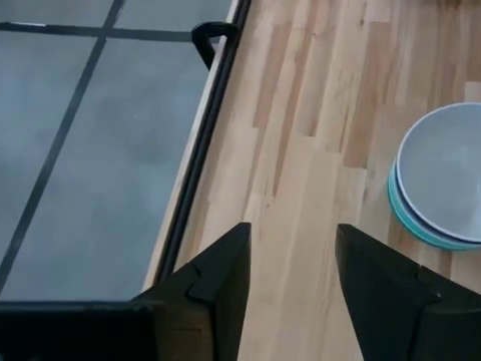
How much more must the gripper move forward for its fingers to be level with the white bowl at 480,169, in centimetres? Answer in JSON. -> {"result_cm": 25.2}
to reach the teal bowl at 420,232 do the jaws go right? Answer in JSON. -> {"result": true}
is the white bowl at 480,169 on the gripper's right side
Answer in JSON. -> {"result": true}
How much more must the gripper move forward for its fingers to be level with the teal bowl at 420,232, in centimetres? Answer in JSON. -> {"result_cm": 24.2}
